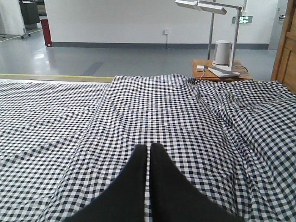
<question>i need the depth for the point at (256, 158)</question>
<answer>approx. 75.5 cm</answer>
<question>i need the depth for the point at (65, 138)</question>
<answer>approx. 94.0 cm</answer>
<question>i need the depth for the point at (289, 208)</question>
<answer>approx. 58.0 cm</answer>
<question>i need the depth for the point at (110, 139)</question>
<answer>approx. 81.2 cm</answer>
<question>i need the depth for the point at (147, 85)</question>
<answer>approx. 126.1 cm</answer>
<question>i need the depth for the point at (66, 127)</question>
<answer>approx. 103.2 cm</answer>
